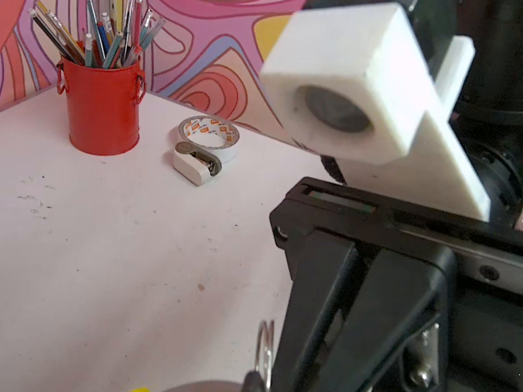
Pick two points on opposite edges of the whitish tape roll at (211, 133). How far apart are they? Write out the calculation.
Actual size ≈ 8.5 cm
Edge pixels: (186, 119), (235, 147)
Size in the image = √((235 - 186)² + (147 - 119)²) = 56 px
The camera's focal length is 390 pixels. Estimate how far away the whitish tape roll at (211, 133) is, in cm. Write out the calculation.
Distance = focal length · actual size / size in the image = 390 · 8.5 / 56 = 59.2 cm
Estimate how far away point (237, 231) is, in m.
0.467
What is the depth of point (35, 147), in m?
0.516
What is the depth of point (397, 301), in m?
0.117
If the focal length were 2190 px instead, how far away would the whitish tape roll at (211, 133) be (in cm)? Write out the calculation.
Distance = focal length · actual size / size in the image = 2190 · 8.5 / 56 = 332.4 cm
